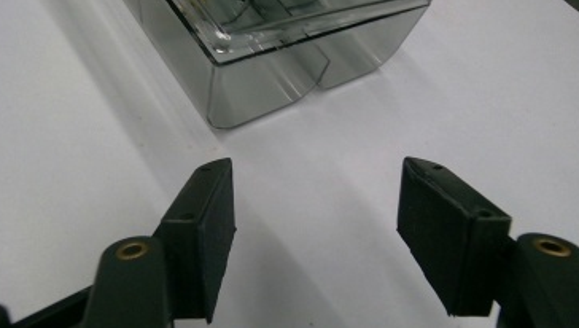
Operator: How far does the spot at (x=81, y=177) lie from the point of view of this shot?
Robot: 127 mm, roughly.
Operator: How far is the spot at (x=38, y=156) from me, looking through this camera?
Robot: Roughly 127 mm.
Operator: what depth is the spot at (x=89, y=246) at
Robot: I'd estimate 117 mm.
